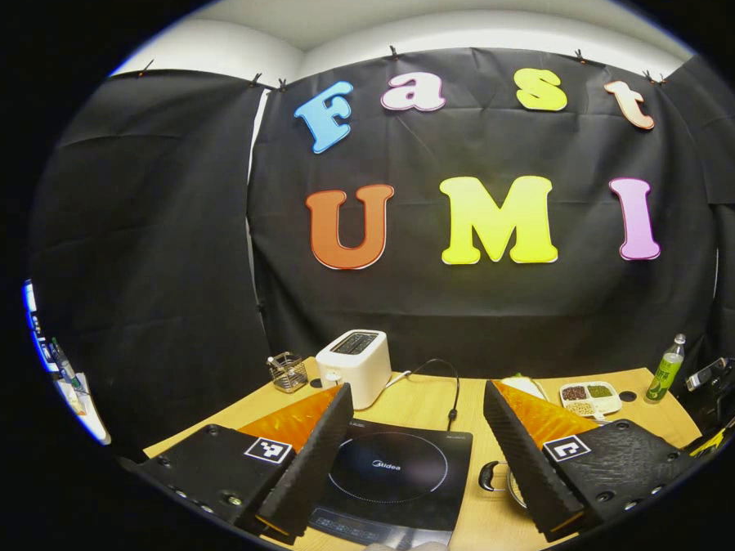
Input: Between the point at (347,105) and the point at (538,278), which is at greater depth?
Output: the point at (347,105)
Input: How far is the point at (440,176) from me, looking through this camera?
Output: 26.9 inches
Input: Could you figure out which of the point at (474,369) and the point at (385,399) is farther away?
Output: the point at (474,369)
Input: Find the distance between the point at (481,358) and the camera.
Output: 26.9 inches
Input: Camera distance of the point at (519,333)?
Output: 25.0 inches
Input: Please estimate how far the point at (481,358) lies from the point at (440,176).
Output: 24.6 inches
